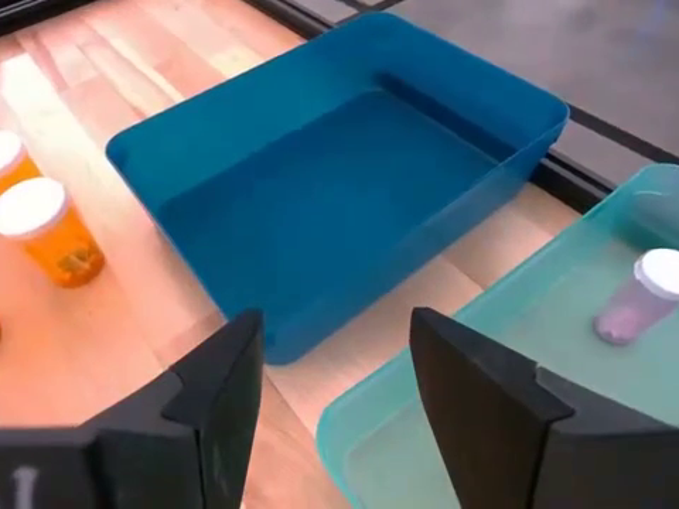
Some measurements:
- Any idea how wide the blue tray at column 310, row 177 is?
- Approximately 251 mm.
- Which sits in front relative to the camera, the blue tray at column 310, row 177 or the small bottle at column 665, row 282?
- The closer one is the small bottle.
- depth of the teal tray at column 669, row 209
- About 270 mm from the camera.
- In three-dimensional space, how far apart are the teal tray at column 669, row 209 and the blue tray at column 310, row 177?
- Estimated: 232 mm.
